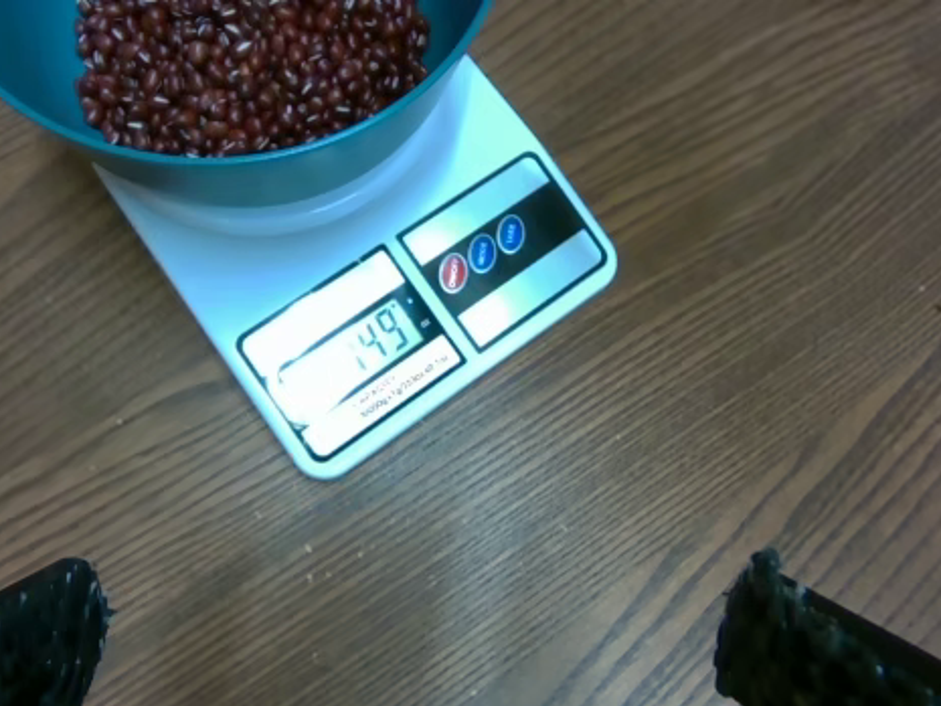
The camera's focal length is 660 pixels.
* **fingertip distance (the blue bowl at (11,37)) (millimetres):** 217
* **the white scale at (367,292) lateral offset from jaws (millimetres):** 22 to the left
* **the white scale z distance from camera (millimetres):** 249
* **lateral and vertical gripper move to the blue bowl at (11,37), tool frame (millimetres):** 130 to the left; 75 up
